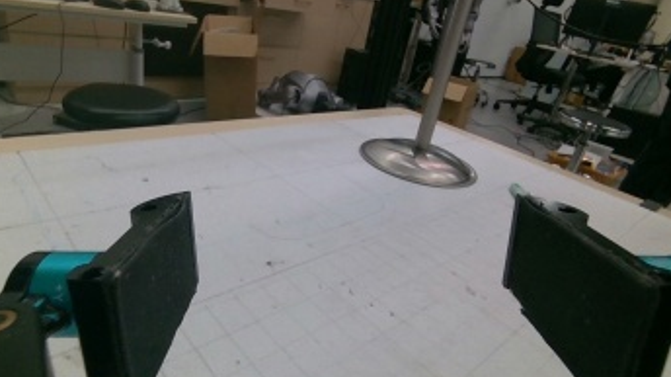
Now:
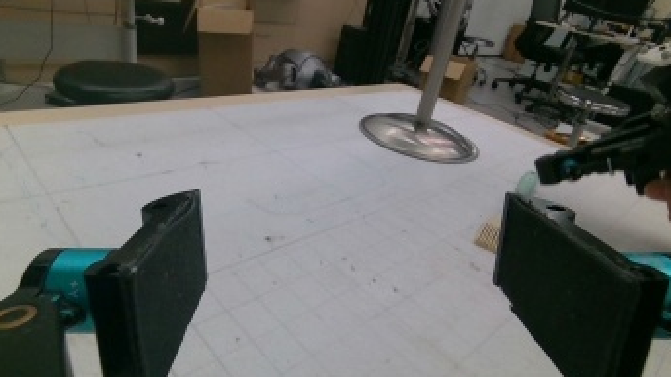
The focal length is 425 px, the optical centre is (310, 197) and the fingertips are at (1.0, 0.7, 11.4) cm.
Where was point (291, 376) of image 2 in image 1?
out of view
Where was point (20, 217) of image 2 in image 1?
[31, 242]
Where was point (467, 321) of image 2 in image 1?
[461, 345]
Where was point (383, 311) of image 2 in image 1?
[379, 335]
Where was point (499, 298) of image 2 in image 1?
[495, 321]
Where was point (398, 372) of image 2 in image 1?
out of view
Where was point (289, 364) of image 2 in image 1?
out of view
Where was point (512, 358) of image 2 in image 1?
out of view
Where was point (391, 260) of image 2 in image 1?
[388, 285]
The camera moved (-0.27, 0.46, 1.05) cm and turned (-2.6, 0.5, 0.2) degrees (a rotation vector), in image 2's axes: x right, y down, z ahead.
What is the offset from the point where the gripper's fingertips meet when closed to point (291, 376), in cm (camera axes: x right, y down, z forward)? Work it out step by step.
Same point in image 1: out of view, so can't triangulate
Depth ≈ 19.9 cm
Right of the camera = (x − centre x) × depth / focal length = (291 − 310) × 19.9 / 425 = -0.9 cm
Down from the camera = (y − centre y) × depth / focal length = (376 − 197) × 19.9 / 425 = 8.4 cm
Offset = (right, down, depth) − fingertips = (-0.9, 8.4, 19.9) − (1.0, 0.7, 11.4) = (-1.9, 7.7, 8.5) cm
Between the fingers? no
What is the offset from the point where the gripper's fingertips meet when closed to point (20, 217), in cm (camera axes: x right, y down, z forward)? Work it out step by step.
Same point in image 1: (31, 242)
Lens distortion: small
With the camera's turn undone = (31, 242) rotated by (2.6, -0.5, -0.2) degrees = (27, 224)
Parallax in x = 27 − 20 = 7 px, too small to triangulate
Depth ≈ 26.8 cm
Right of the camera ≈ -18.5 cm
Down from the camera ≈ 1.3 cm
Offset = (right, down, depth) − fingertips = (-18.5, 1.3, 26.8) − (1.0, 0.7, 11.4) = (-19.5, 0.6, 15.4) cm
Between the fingers? no
